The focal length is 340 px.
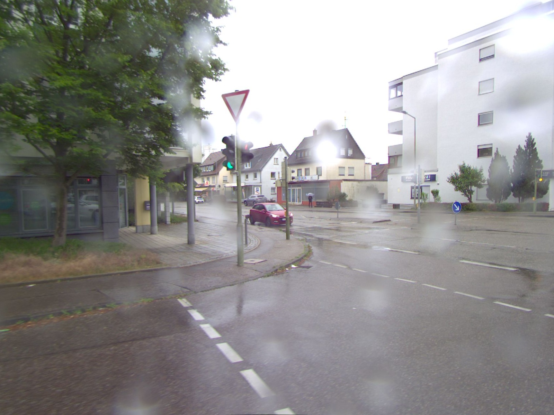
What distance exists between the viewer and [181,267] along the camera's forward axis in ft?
25.9

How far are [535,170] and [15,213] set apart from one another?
29547mm

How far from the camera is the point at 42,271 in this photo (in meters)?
6.05

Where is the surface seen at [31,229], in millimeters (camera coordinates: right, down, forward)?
(-7368, 645, 10078)

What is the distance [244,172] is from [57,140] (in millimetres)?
59930

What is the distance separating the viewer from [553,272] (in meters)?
7.98

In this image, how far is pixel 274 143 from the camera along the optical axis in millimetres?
66000

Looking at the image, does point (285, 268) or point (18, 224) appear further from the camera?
point (18, 224)

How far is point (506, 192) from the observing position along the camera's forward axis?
2950 centimetres

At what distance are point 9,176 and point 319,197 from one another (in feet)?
129

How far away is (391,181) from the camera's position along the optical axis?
39275mm

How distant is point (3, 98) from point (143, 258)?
13.3 ft

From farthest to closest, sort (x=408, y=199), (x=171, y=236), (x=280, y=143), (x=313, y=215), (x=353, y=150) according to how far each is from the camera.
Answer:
(x=280, y=143) > (x=353, y=150) > (x=408, y=199) > (x=313, y=215) > (x=171, y=236)

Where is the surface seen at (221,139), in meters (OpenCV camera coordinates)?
(-1.37, -1.60, 8.28)

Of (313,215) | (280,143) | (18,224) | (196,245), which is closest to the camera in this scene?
(18,224)

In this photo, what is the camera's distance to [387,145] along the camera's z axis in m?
42.9

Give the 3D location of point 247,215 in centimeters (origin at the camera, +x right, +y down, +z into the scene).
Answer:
(-225, 61, 2612)

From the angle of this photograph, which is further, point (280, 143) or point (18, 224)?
point (280, 143)

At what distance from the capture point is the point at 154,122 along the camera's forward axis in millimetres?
7888

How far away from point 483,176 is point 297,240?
2523 cm

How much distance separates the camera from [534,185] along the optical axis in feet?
87.7

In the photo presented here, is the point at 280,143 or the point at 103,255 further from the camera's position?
the point at 280,143

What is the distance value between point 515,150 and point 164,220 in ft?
88.9
